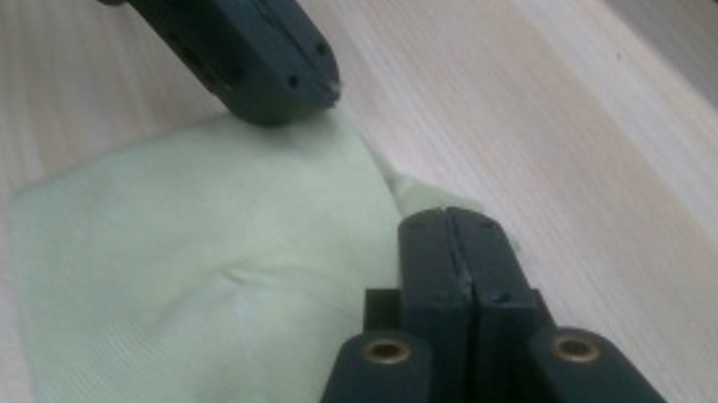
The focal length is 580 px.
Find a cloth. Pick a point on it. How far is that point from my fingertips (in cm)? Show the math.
Where the fingertips would meet: at (436, 250), depth ~ 11.2 cm
Cloth: at (207, 247), depth ~ 13.2 cm
Forward = object depth - fingertip depth = 13.2 - 11.2 = 2.0 cm
Right of the fingertips ~ -5.1 cm
Down from the fingertips ~ 0.1 cm
Straight-line distance = sqrt(forward**2 + right**2 + down**2) = sqrt(2.0**2 + (-5.1)**2 + 0.1**2) = 5.5 cm
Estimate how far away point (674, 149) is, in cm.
15.5
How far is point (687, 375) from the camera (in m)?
0.127
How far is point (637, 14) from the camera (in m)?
0.178
